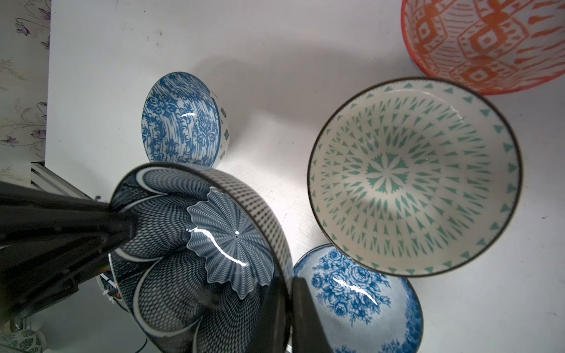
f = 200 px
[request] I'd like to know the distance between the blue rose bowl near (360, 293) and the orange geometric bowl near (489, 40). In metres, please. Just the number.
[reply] 0.246
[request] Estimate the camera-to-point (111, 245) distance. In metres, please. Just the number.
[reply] 0.106
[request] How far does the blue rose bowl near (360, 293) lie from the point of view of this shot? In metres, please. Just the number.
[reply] 0.217
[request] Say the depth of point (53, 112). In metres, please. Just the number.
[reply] 0.391
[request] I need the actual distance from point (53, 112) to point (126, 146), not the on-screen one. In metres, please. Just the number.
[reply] 0.217
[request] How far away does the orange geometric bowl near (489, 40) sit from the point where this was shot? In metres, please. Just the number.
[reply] 0.162
